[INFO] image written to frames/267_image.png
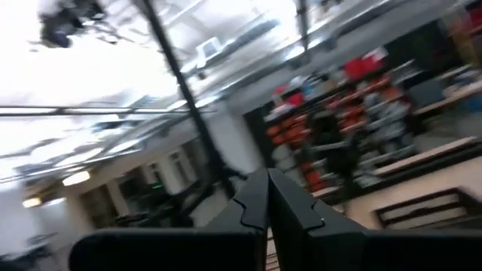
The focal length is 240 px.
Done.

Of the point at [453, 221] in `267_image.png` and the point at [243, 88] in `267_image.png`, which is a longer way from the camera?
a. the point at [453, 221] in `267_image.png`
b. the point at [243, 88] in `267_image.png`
b
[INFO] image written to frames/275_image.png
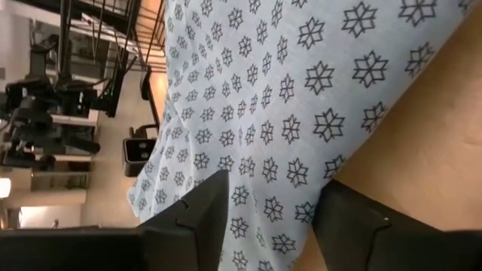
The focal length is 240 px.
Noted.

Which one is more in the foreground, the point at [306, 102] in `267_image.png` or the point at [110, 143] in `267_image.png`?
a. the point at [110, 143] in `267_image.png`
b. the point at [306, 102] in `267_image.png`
b
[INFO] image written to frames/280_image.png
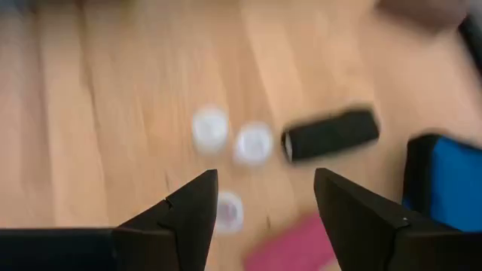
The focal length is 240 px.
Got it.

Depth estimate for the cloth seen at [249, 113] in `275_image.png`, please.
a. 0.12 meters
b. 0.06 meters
a
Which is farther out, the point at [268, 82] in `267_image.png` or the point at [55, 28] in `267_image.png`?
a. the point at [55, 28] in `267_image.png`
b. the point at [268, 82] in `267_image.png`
b
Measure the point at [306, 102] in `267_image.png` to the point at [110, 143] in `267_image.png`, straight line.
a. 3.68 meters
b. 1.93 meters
a
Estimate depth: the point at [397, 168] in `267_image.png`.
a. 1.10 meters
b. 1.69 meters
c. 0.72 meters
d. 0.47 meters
c
